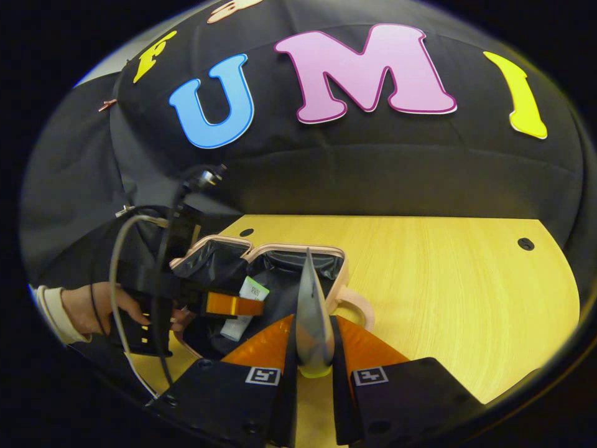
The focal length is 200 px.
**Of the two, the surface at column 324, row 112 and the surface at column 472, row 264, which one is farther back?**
the surface at column 324, row 112

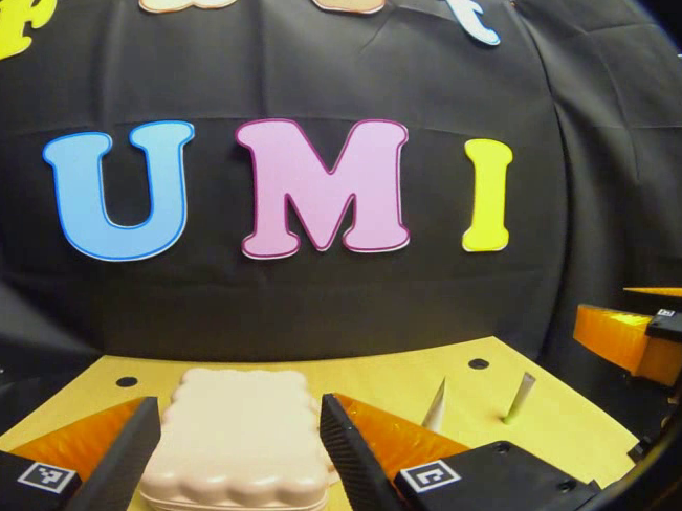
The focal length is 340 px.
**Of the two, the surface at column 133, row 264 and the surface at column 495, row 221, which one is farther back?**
the surface at column 495, row 221

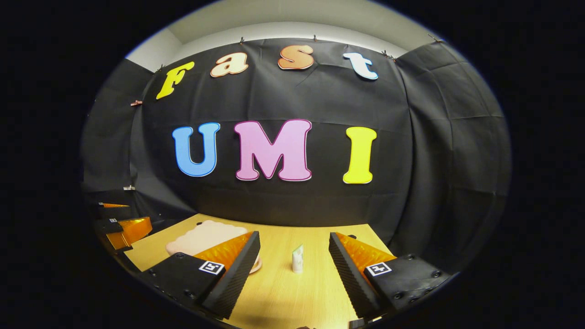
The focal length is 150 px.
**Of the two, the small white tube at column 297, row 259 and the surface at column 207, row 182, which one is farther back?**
the surface at column 207, row 182

